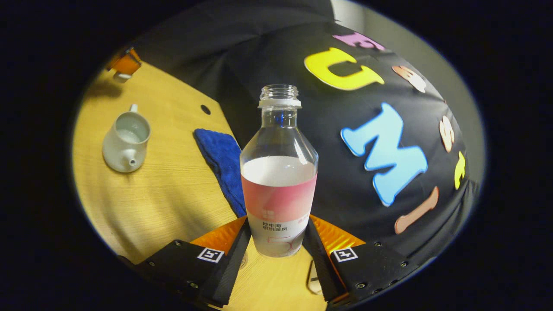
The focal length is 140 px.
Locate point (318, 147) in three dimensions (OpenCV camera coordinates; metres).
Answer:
(0.145, -0.045, 0.473)

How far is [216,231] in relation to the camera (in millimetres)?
94

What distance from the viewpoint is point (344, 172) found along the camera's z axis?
1.446 feet

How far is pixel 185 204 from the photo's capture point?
183 millimetres

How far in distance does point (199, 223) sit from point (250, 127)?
46.7cm

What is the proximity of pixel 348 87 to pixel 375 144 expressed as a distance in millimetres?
287

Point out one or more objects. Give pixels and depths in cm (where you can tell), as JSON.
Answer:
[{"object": "towel", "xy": [220, 162], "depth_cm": 31.0}, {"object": "clear water bottle", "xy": [279, 172]}]

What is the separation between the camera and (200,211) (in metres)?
0.20

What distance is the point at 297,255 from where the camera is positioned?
0.34m

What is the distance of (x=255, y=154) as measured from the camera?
8.3 centimetres

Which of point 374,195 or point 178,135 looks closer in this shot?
point 178,135

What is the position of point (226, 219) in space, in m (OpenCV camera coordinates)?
(-0.106, 0.139, 0.243)

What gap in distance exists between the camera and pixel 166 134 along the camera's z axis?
23.4cm

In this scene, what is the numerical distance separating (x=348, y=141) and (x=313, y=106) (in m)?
0.20

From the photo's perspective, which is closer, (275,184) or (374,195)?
(275,184)

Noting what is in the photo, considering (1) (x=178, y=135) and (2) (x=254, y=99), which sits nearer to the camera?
(1) (x=178, y=135)

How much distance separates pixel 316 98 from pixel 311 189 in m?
0.51

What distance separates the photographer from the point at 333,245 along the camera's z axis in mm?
75
